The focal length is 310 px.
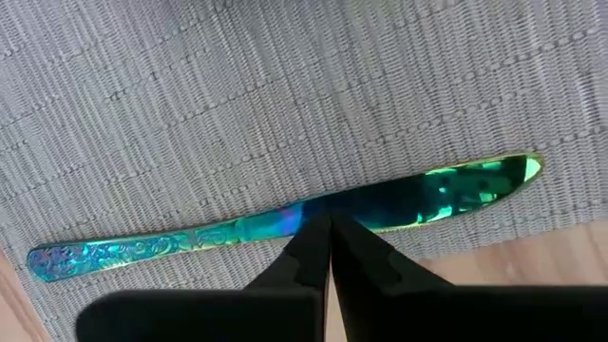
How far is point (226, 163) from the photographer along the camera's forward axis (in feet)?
0.42

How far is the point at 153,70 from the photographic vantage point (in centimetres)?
12.4

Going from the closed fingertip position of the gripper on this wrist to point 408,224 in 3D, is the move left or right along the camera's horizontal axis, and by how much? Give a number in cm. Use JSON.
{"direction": "right", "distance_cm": 2.9}

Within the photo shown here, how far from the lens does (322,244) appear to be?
0.08 m

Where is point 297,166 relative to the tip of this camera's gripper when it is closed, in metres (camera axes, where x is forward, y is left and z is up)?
(0.013, 0.013, 0.021)

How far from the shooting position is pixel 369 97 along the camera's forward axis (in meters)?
0.11

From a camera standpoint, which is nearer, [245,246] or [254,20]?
[254,20]

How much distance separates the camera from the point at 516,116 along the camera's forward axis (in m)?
0.10

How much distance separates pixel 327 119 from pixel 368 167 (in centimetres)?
2.4

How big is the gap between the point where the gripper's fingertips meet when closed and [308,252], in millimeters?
38

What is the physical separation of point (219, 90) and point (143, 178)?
0.05 metres

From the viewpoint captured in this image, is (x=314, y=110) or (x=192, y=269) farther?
(x=192, y=269)

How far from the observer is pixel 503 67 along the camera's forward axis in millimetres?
100

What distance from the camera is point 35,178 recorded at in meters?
0.15

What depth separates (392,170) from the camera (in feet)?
0.38

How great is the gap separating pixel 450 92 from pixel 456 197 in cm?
3.7

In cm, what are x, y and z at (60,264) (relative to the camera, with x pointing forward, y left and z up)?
(15.3, 12.2, -4.6)

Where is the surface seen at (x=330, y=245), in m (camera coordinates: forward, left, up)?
(0.081, -0.007, -0.019)

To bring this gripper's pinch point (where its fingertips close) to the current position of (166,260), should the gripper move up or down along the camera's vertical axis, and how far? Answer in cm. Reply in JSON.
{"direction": "down", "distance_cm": 2.3}

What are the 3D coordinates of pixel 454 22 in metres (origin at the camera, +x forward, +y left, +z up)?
(0.100, -0.050, 0.049)

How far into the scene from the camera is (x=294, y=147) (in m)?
0.12

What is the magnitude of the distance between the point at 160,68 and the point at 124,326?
4.43 inches

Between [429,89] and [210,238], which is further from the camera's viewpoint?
[210,238]

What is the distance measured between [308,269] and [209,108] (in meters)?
0.08

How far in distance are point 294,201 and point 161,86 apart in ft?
0.23
